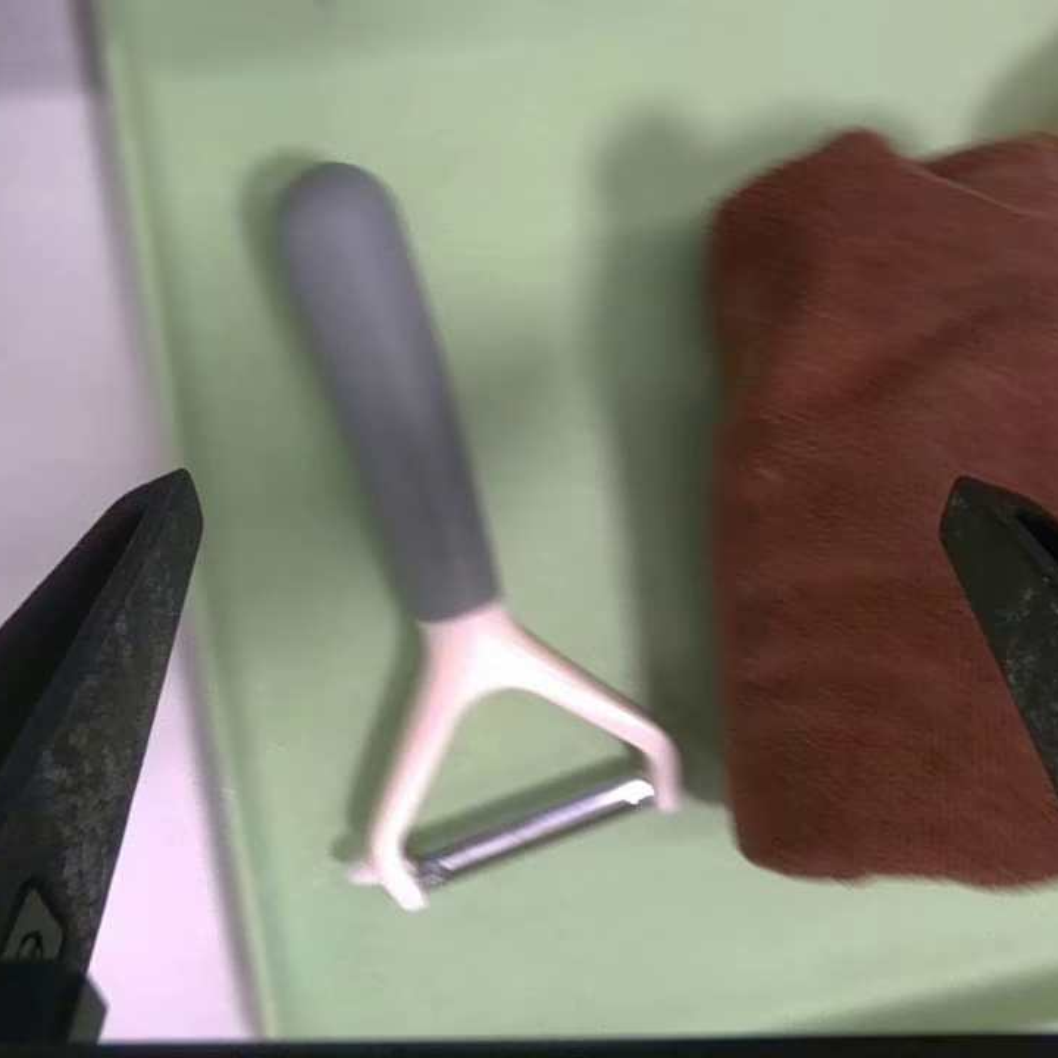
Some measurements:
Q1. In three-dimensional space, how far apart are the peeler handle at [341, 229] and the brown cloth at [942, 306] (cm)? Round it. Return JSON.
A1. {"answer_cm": 10}

